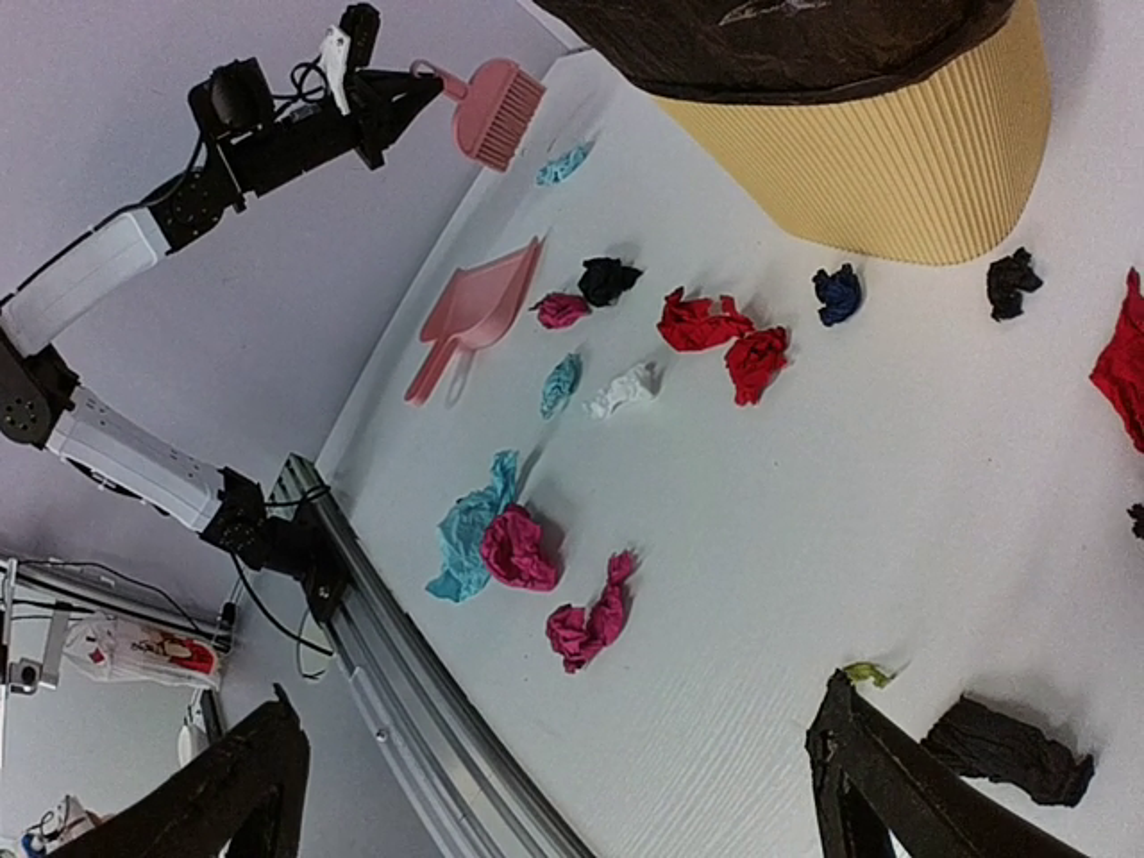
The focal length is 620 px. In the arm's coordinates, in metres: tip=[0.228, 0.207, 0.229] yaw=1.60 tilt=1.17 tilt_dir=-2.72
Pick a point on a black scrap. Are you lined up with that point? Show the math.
Black scrap: pixel (975, 740)
Going straight down, the gripper lands at: (885, 725)
Error right in the picture ≈ 0.045 m
Error up in the picture ≈ -0.017 m
Picture right, in the arm's axes = (cos(yaw), sin(yaw)) = (cos(1.60), sin(1.60)) = (-0.029, 1.000)
Picture up, in the arm's axes = (-sin(yaw), cos(yaw)) = (-1.000, -0.029)
Move = error right * picture right + error up * picture up = 0.045 * (-0.029, 1.000) + (-0.017) * (-1.000, -0.029) = (0.016, 0.045) m
Goal = tip + move = (0.228, 0.207) + (0.016, 0.045) = (0.244, 0.252) m
Length of the move = sqrt(0.016^2 + 0.045^2) = 0.048 m
Lined up (within 0.02 m)? 0.048 >= 0.02, so no
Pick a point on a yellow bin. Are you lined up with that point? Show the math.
Yellow bin: pixel (916, 174)
Going straight down, the gripper lands at: (885, 725)
Error right in the picture ≈ 0.107 m
Error up in the picture ≈ 0.226 m
Picture right, in the arm's axes = (cos(yaw), sin(yaw)) = (cos(1.60), sin(1.60)) = (-0.029, 1.000)
Picture up, in the arm's axes = (-sin(yaw), cos(yaw)) = (-1.000, -0.029)
Move = error right * picture right + error up * picture up = 0.107 * (-0.029, 1.000) + 0.226 * (-1.000, -0.029) = (-0.229, 0.100) m
Goal = tip + move = (0.228, 0.207) + (-0.229, 0.100) = (-0.001, 0.307) m
Length of the move = sqrt((-0.229)^2 + 0.100^2) = 0.250 m
Lined up (within 0.02 m)? 0.250 >= 0.02, so no
